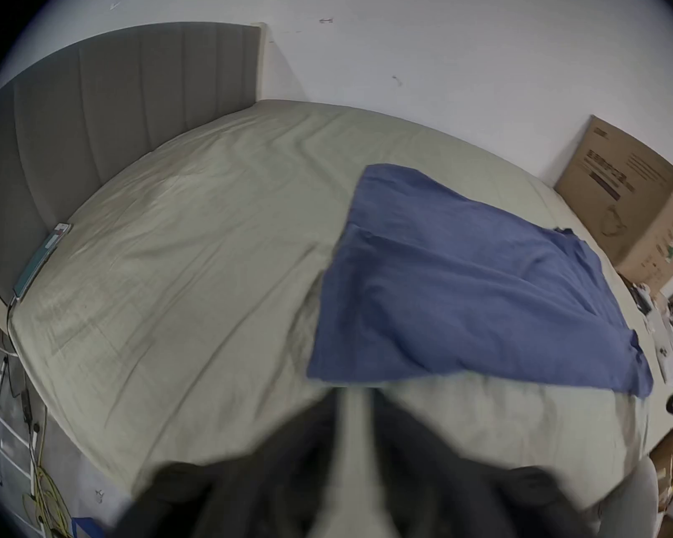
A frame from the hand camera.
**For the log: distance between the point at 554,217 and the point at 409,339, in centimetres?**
Around 70 centimetres.

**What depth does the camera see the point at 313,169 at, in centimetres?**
Around 37 centimetres.

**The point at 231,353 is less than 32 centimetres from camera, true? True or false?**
True.

